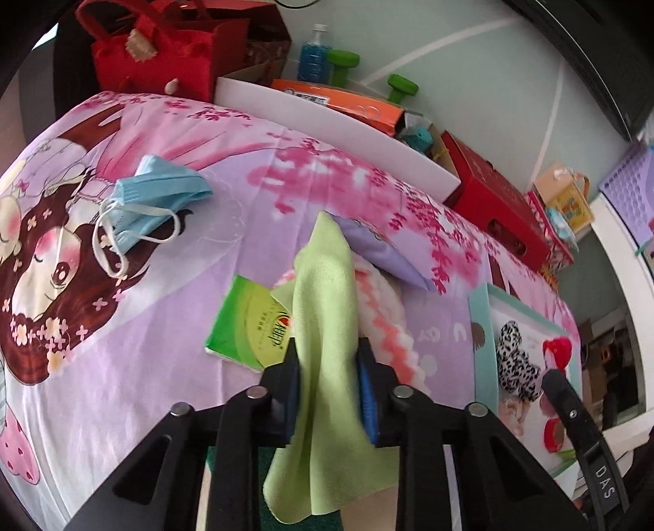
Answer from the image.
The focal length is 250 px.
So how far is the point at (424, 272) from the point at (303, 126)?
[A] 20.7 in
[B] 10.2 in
B
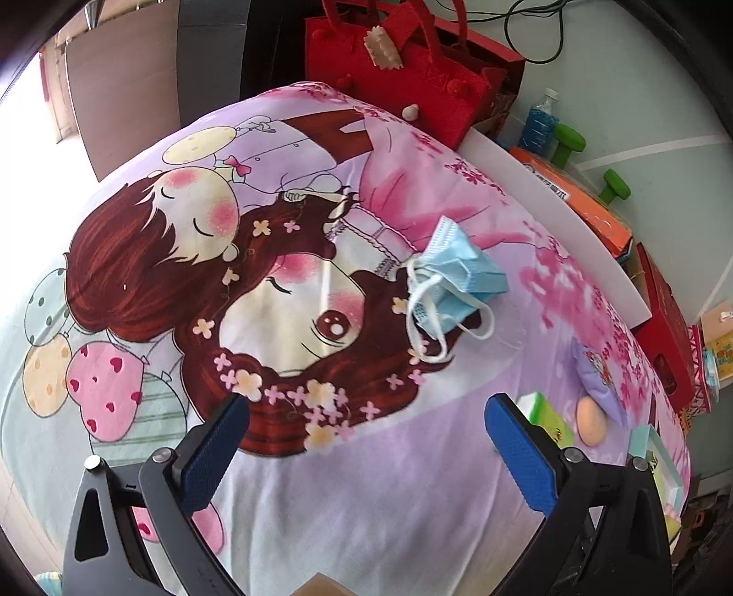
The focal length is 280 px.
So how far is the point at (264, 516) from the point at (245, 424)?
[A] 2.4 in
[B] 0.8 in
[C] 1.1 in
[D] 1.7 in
A
